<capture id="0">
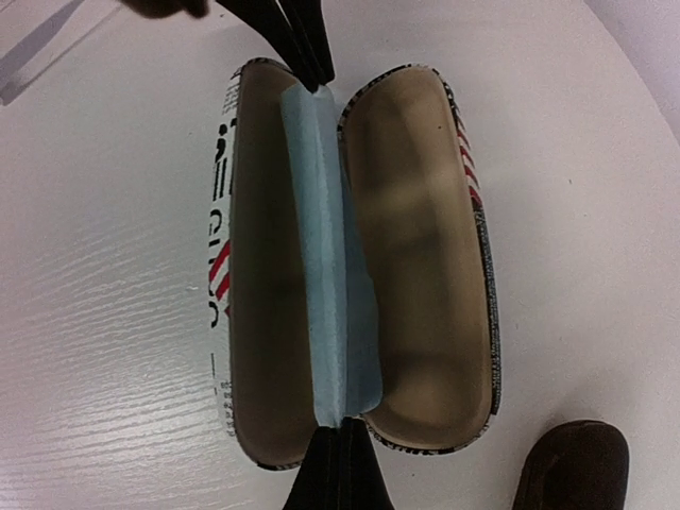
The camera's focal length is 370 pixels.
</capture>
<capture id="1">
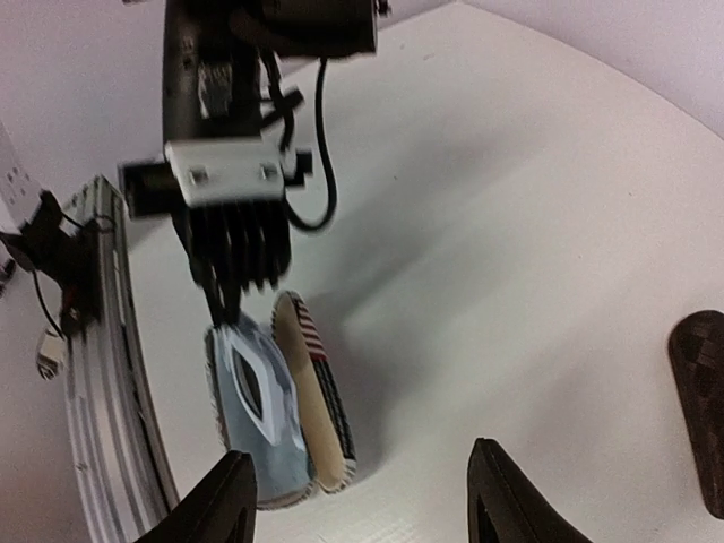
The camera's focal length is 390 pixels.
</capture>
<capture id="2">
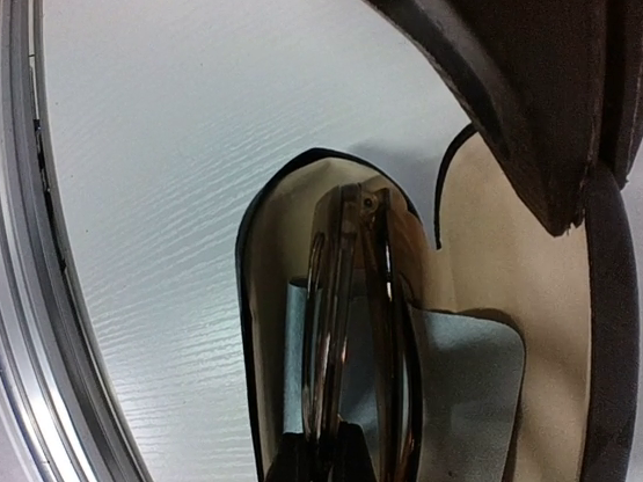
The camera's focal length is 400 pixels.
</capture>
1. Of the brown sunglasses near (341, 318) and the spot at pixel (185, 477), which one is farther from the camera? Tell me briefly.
The spot at pixel (185, 477) is further.
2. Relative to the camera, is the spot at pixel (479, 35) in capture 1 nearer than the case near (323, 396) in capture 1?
no
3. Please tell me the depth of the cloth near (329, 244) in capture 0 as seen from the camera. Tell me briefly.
Roughly 4.2 in from the viewpoint.
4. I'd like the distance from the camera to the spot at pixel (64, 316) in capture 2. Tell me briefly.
The spot at pixel (64, 316) in capture 2 sits about 7.2 in away.
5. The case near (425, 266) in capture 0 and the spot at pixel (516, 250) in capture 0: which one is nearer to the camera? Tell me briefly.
That's the case near (425, 266) in capture 0.
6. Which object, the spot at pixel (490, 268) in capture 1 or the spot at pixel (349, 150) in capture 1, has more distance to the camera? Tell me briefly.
The spot at pixel (349, 150) in capture 1 lies farther out.
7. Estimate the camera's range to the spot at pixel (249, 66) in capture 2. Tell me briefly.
5.9 in, roughly.
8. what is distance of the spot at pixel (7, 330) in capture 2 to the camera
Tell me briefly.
Roughly 7.3 in from the viewpoint.
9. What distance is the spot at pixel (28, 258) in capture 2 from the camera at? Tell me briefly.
Depth: 7.2 in.
